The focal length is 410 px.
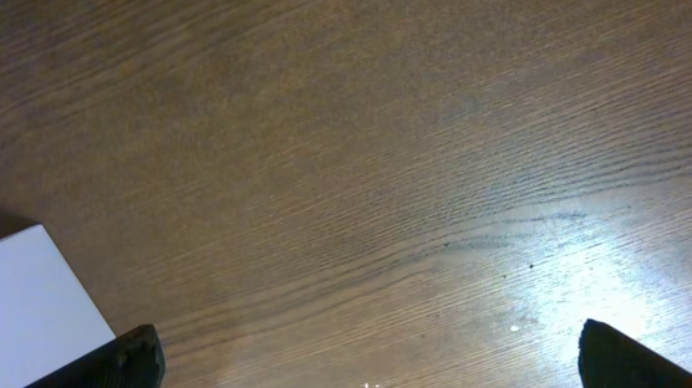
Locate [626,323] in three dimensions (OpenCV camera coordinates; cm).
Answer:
(18.6, 8.6, 25.9)

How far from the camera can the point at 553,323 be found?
260mm

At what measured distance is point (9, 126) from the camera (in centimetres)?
23.3

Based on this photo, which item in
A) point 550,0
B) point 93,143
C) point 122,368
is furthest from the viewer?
point 93,143

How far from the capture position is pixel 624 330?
10.26 inches

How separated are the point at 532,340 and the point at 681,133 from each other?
15.4 cm

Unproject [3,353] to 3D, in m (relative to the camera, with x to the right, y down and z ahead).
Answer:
(-0.164, 0.077, 0.195)

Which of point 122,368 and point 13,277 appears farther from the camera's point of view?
point 13,277

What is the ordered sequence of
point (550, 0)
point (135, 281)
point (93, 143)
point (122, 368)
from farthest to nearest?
point (135, 281)
point (93, 143)
point (550, 0)
point (122, 368)

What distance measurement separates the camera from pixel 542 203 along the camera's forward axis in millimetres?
239

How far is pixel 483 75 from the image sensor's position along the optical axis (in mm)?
221

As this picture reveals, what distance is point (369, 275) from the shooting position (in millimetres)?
254

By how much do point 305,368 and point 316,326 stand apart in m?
0.034

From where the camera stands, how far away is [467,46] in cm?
21.7

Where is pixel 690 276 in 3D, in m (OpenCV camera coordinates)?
(0.220, 0.053, 0.249)

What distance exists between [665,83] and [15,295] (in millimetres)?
365

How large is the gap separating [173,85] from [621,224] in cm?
27.6

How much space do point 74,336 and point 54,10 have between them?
18.1 cm

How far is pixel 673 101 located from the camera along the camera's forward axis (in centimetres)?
22.1

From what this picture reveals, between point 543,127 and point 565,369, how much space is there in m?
0.169

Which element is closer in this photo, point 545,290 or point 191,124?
point 191,124

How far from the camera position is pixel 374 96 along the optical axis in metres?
0.225
